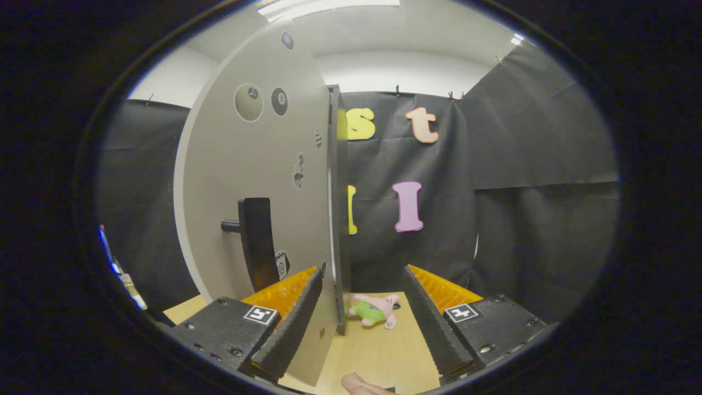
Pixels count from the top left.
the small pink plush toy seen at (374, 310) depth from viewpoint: 55.1 cm
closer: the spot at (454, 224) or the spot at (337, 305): the spot at (337, 305)
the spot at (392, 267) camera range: 96.7 cm
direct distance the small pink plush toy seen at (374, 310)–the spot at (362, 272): 44.7 cm
